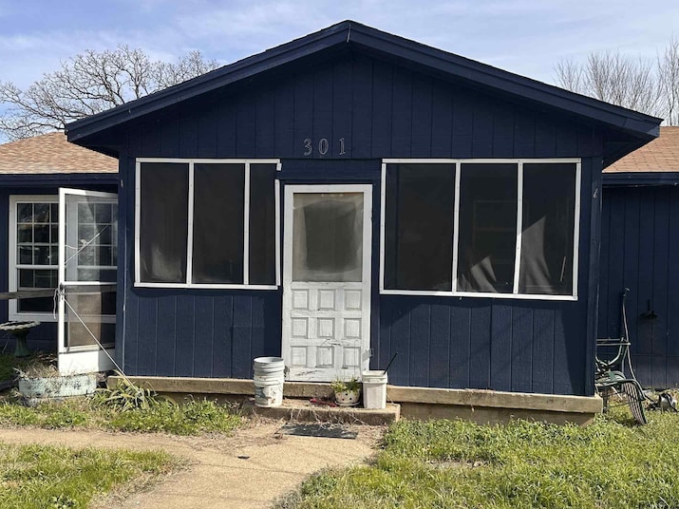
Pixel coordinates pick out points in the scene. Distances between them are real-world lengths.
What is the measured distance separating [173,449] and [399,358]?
7.45 feet

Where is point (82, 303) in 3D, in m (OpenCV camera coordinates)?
(-2.65, 0.51, 7.00)

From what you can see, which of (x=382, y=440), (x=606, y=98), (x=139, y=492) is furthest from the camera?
(x=606, y=98)

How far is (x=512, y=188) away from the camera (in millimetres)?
6321

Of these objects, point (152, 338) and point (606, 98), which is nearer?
point (152, 338)

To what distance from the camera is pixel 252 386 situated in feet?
21.4

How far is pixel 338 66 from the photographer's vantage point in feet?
21.9

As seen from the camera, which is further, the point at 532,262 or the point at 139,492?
the point at 532,262

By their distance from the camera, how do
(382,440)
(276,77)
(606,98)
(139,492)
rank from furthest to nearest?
(606,98), (276,77), (382,440), (139,492)

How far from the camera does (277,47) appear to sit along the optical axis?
21.0ft

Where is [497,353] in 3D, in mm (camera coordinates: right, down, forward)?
(1488, 936, 6269)

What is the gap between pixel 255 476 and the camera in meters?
4.66

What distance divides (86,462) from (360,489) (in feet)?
6.54

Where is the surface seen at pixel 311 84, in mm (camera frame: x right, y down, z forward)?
(-266, -1654, 6684)

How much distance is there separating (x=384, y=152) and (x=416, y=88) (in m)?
0.68

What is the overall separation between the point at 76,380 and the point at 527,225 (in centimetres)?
461

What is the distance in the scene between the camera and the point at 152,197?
6.91m

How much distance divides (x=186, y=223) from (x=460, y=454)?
3559 millimetres

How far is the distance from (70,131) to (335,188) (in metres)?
2.66

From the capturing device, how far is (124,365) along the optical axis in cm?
687

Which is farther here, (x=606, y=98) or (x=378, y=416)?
(x=606, y=98)

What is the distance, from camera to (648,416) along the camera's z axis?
655 centimetres

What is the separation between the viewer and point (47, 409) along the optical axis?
21.1 feet
